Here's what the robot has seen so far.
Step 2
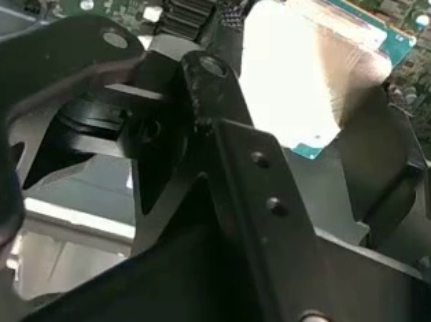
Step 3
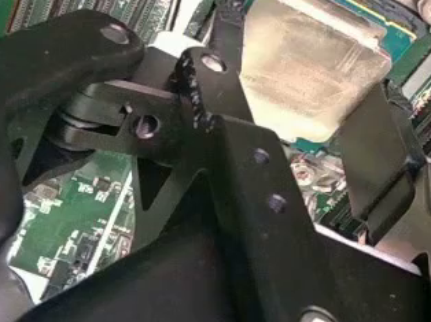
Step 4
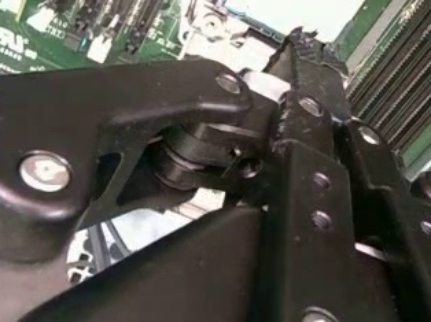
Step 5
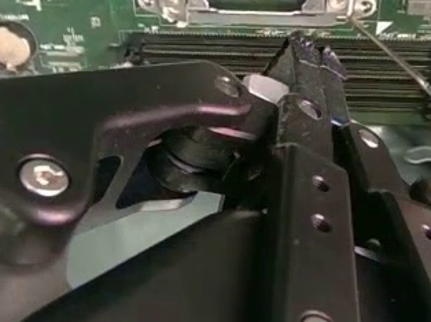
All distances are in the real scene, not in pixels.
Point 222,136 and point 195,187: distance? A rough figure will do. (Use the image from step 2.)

I'd say 11 mm.

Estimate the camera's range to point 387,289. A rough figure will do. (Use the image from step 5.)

The camera is 86 mm from point 387,289.

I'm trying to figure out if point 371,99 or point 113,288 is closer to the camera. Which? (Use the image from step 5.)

Point 113,288 is the nearer one.

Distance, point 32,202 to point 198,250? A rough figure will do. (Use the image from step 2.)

I'd say 170 mm.

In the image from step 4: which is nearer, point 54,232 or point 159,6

Point 54,232 is closest.

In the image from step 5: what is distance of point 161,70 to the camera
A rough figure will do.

Depth: 105 mm.

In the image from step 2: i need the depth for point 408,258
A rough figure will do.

Approximately 100 mm.

